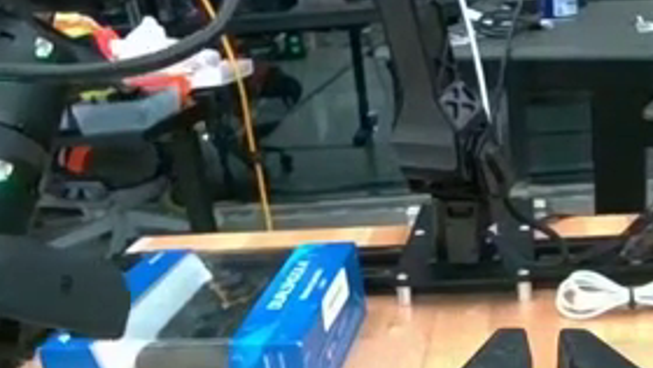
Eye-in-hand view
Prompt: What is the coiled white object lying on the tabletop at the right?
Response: A bundled cable

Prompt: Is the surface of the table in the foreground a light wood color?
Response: Yes, the tabletop is a light wood color.

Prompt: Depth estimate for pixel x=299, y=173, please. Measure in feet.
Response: 12.0

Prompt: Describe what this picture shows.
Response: A cluttered robotics workspace with black robotic equipment around a wooden tabletop that holds a blue and white box and a coiled white cable.

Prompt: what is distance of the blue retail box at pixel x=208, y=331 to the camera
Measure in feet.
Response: 1.8

